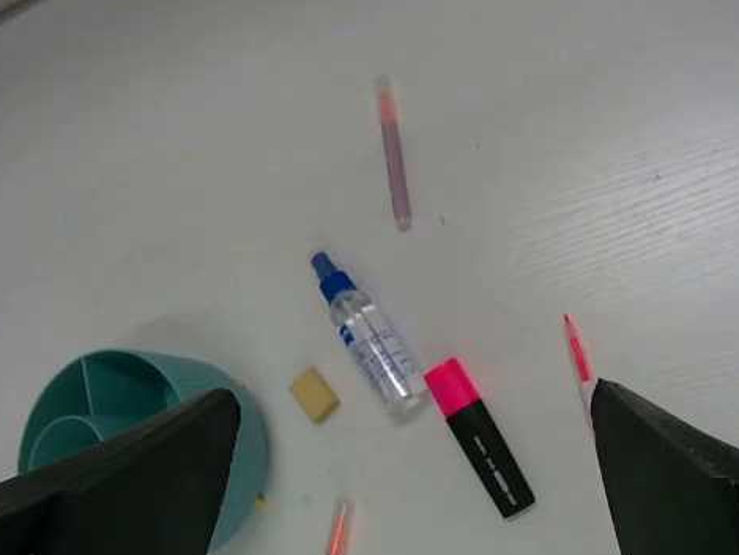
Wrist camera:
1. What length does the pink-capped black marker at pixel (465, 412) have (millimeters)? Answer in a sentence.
Measured along its longest side, the pink-capped black marker at pixel (465, 412) is about 103 mm.
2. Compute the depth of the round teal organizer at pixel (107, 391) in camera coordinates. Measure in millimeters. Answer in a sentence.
Looking through the camera, the round teal organizer at pixel (107, 391) is about 412 mm away.
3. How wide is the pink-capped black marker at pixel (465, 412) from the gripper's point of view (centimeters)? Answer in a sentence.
Width-wise, the pink-capped black marker at pixel (465, 412) comes in at 2.6 cm.
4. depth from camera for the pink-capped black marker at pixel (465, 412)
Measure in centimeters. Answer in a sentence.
From the viewpoint of this photo, the pink-capped black marker at pixel (465, 412) is 39.8 cm away.
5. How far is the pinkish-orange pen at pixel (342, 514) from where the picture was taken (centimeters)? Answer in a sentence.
In this image, the depth of the pinkish-orange pen at pixel (342, 514) is roughly 43.1 cm.
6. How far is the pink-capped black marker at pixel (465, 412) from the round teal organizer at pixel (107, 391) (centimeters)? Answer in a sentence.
In the real scene, the pink-capped black marker at pixel (465, 412) and the round teal organizer at pixel (107, 391) are separated by 23.8 cm, point to point.
